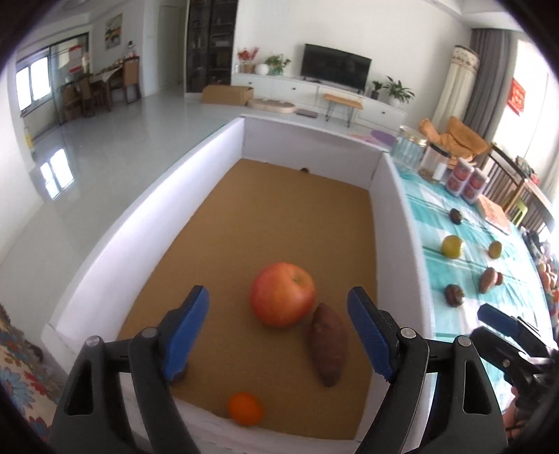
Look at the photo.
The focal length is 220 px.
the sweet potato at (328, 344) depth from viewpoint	18cm
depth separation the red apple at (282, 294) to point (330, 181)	23cm
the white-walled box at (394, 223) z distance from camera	25cm
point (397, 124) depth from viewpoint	222cm
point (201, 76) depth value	239cm
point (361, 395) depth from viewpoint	17cm
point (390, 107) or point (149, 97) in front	point (390, 107)
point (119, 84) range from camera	229cm
